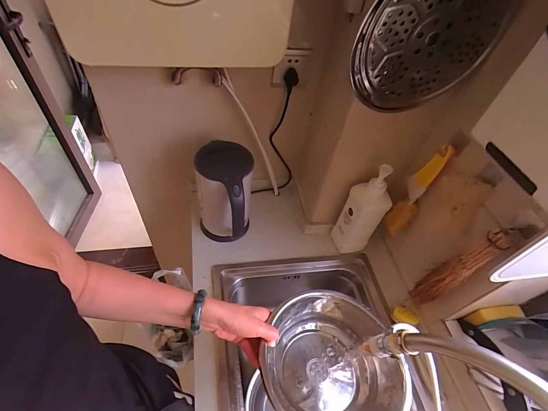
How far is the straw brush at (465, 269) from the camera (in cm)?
57.9
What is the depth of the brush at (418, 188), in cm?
68.0
